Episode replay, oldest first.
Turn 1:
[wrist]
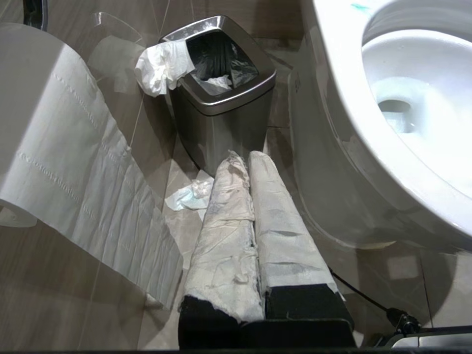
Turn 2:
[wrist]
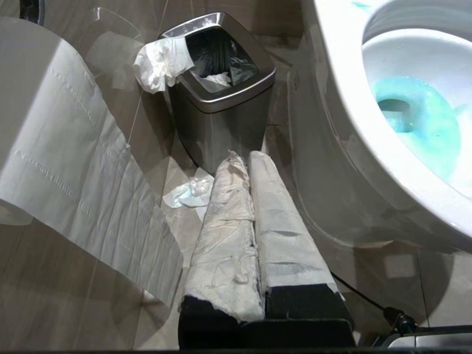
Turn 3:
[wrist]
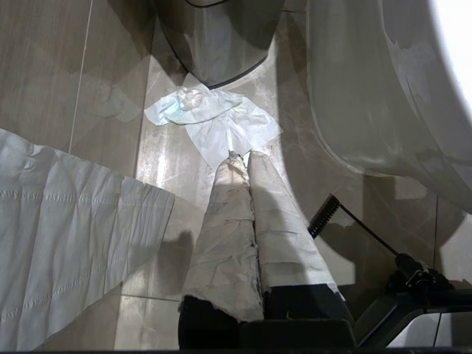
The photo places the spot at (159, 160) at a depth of 647 millimetres.
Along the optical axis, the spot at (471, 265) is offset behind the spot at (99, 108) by 235 millimetres.
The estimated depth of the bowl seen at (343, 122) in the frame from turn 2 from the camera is 429 millimetres.
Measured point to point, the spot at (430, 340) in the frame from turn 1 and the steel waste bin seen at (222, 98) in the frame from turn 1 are 491 millimetres apart.
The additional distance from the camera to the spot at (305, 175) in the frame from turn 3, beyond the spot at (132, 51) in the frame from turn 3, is 115 millimetres.
